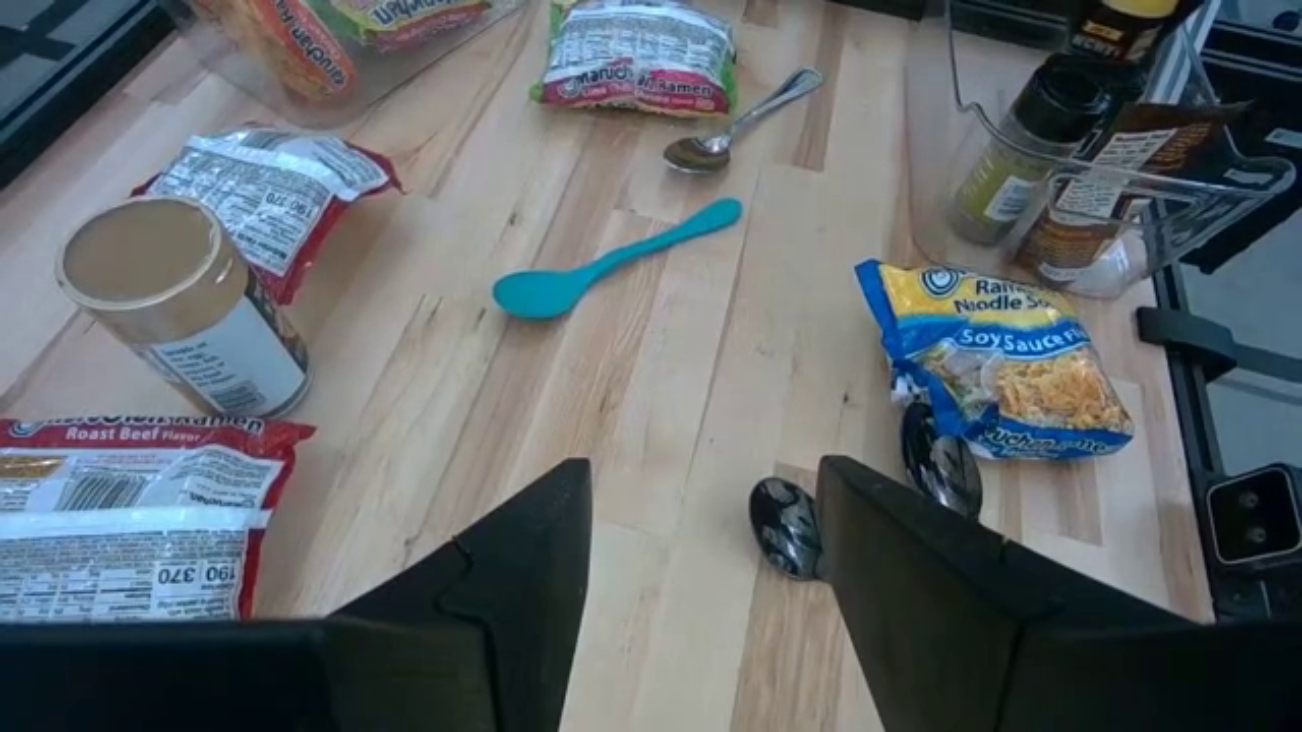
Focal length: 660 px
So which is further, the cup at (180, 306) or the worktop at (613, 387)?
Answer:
the worktop
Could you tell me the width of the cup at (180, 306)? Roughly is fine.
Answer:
0.06 m
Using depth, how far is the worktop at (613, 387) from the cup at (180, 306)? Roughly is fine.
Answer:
0.20 m
